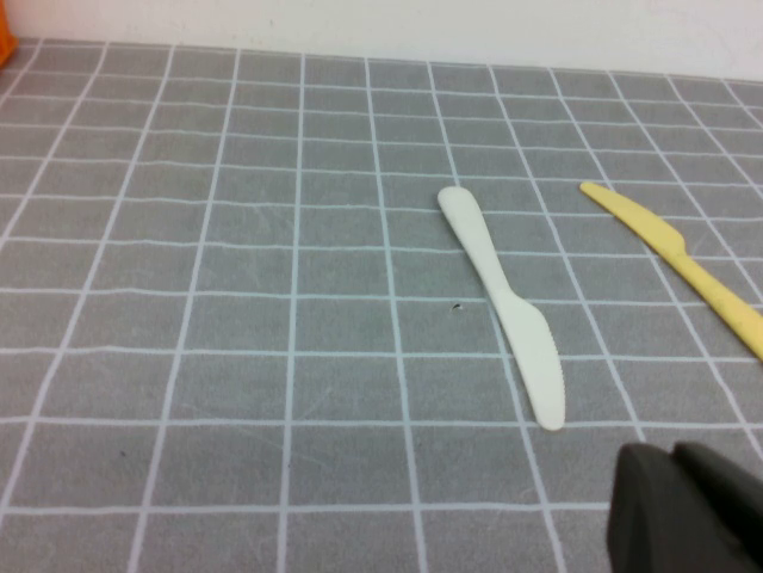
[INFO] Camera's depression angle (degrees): 41 deg
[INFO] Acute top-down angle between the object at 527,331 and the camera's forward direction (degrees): 18 deg
